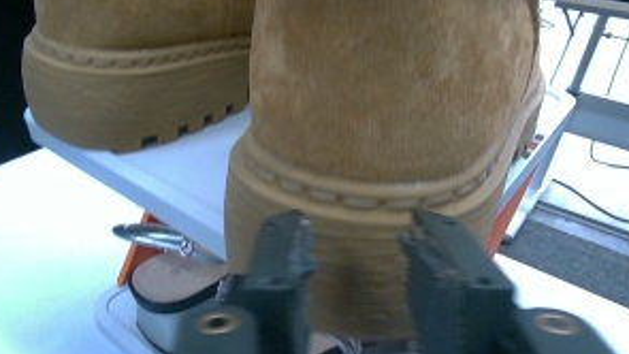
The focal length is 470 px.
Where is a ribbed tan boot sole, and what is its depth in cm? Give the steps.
Pixel: (118, 101)
Edge pixels: (133, 151), (136, 53)
Size in the image = sqrt((136 - 133)^2 + (151 - 53)^2) = 98 px
Actual size: about 4.5 cm
Distance from the camera = focal length * actual size / size in the image = 470 * 4.5 / 98 = 21.6 cm
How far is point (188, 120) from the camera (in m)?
0.24
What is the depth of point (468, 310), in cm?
7.5
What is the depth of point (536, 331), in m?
0.07
